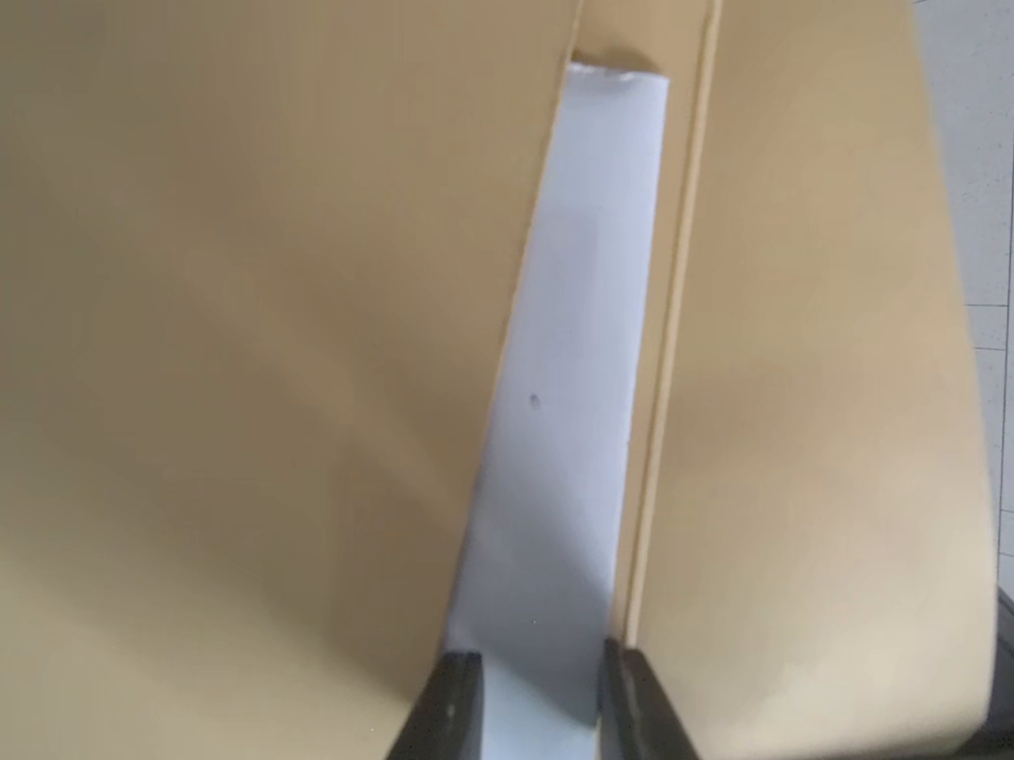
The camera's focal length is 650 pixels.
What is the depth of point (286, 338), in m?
0.092
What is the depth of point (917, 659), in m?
0.101
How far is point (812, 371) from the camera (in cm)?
8.8
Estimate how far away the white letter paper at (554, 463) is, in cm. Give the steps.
True size ≈ 2.0 cm
Edges: (482, 454), (625, 472)
Size in pixels = √((625 - 482)² + (472 - 454)²) = 144 px
Depth = focal length × true size / size in pixels = 650 × 2.0 / 144 = 9.0 cm
